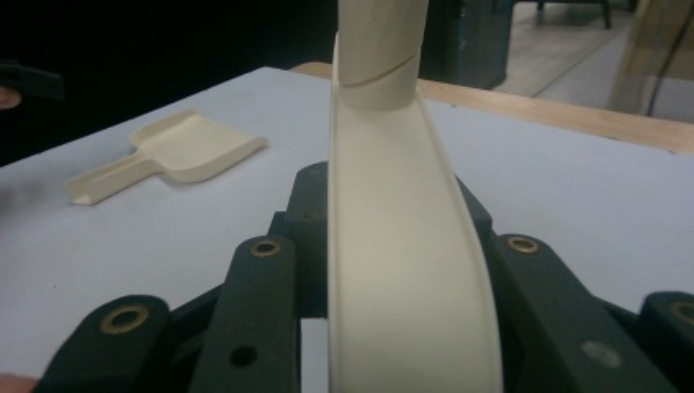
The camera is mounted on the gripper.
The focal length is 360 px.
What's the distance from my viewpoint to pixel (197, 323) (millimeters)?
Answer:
71
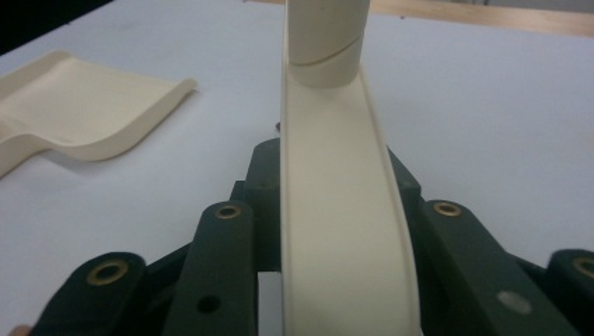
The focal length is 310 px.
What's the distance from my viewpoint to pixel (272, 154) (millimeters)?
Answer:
103
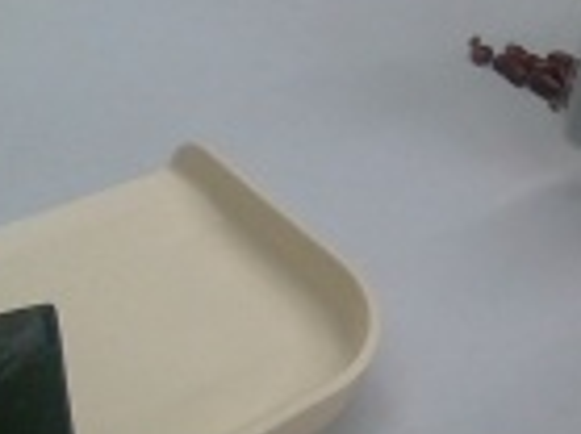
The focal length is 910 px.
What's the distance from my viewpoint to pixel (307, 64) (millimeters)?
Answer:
355
